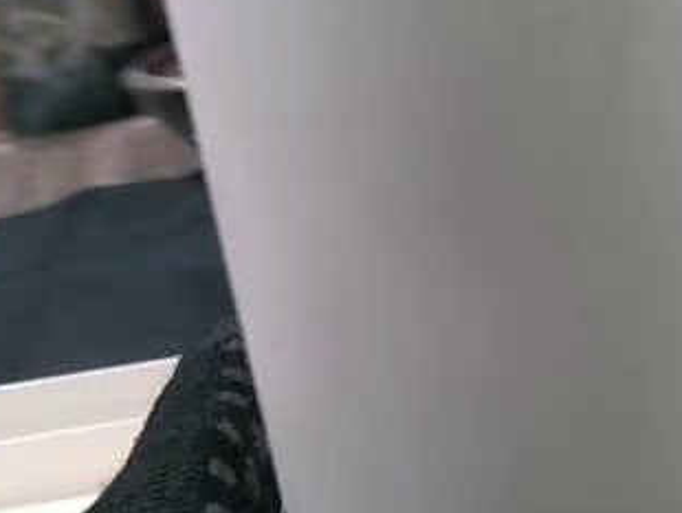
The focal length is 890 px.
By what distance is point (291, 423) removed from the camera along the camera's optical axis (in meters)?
0.060

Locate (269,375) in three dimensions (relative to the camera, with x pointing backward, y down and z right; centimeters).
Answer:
(-6.0, 0.8, -0.5)

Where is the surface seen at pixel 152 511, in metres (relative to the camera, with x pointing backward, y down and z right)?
(-0.064, 0.018, -0.013)

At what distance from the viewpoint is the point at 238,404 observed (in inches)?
2.85

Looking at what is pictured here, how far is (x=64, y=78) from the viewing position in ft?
3.371

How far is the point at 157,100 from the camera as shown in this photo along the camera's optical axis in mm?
839

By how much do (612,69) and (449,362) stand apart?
0.020m

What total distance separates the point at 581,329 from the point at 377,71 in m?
0.020

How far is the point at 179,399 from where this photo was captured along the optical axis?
0.076m

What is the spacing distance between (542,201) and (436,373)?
13 mm

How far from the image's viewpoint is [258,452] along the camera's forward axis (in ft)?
0.230

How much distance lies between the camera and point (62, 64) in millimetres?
1025

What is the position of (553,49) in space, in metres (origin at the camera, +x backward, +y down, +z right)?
(-0.052, -0.012, 0.013)

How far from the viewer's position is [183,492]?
0.065m

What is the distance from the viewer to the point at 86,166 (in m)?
1.029
